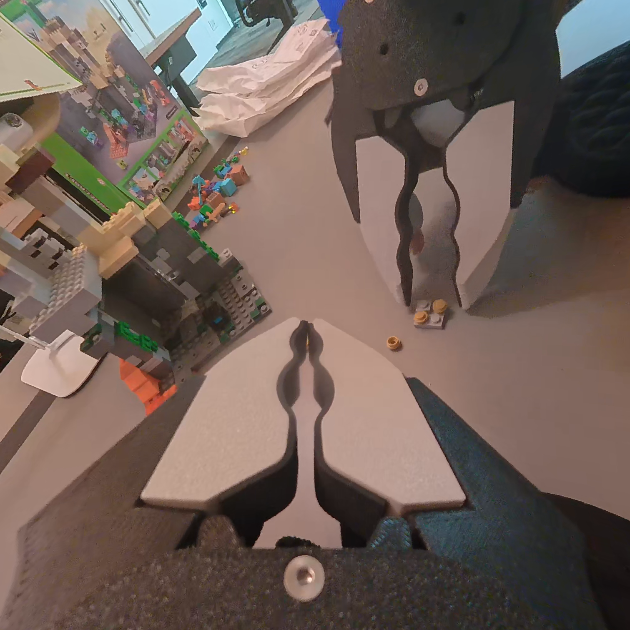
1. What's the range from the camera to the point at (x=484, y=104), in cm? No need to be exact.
about 15 cm
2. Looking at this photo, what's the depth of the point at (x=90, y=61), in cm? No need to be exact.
about 48 cm
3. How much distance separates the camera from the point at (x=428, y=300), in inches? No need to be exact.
about 8 in
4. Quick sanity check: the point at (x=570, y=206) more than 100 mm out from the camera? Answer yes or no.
yes
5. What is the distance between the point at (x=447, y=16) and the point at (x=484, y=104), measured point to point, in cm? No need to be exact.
about 3 cm
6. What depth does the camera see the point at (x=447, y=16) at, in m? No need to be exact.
about 0.14 m
